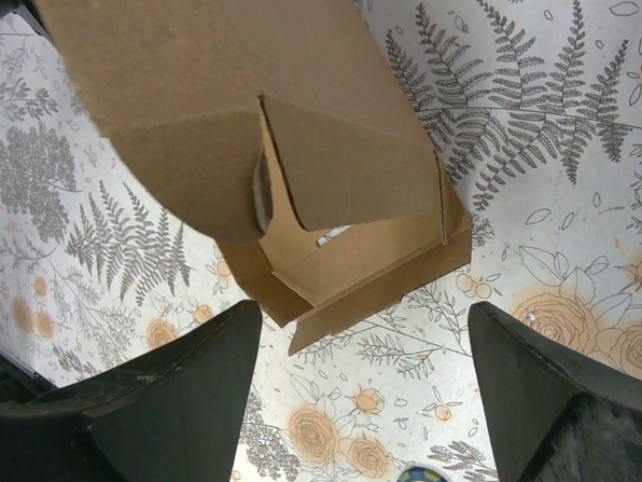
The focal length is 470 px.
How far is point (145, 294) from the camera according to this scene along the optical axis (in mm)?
384

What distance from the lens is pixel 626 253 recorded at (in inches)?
7.59

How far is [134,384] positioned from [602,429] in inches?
2.96

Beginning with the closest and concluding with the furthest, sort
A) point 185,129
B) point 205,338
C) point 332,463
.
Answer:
point 185,129 → point 205,338 → point 332,463

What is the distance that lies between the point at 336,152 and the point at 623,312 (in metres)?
0.162

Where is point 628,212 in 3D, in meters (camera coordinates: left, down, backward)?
(-0.134, -0.012, -0.190)

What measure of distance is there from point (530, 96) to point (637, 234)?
78mm

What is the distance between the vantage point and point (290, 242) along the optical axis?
11.56 inches

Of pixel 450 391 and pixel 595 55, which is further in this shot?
pixel 450 391

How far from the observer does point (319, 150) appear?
0.367ft

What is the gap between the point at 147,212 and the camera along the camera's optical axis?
36.7 centimetres

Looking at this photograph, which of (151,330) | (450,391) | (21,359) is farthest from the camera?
(21,359)

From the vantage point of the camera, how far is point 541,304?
216 mm

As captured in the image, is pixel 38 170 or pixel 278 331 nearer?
pixel 278 331

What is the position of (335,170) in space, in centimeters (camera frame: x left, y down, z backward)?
(-0.4, -1.8, -11.9)

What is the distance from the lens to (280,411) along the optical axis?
32.2cm

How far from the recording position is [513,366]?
0.332 feet

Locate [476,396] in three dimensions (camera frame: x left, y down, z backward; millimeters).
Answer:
(-84, 84, -241)

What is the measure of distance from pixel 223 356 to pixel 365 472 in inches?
8.61

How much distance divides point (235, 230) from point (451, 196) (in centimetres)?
15.4

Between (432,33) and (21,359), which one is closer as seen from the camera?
(432,33)

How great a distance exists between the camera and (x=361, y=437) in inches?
11.33

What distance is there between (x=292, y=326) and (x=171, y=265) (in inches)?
4.52
